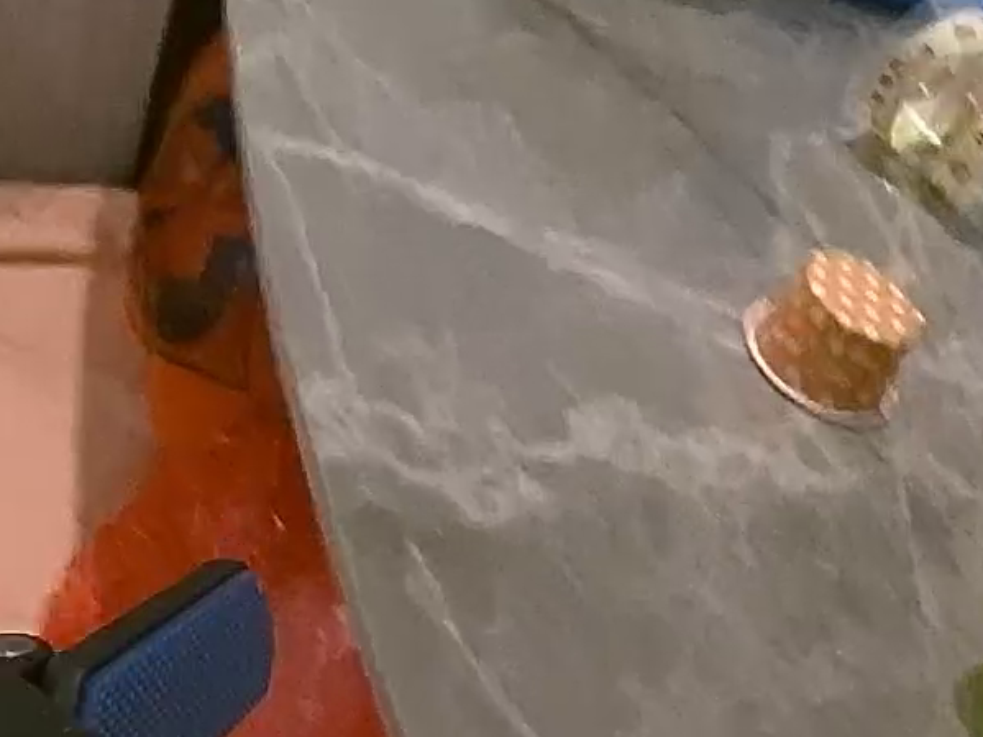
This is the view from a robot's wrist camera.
**Would the orange dotted cup turn out too wide for fingers spreading to 9 centimetres?
A: Yes
B: No**
B

**what sideways direction should the orange dotted cup move in to be centred in the image horizontally?
A: left
B: right**
A

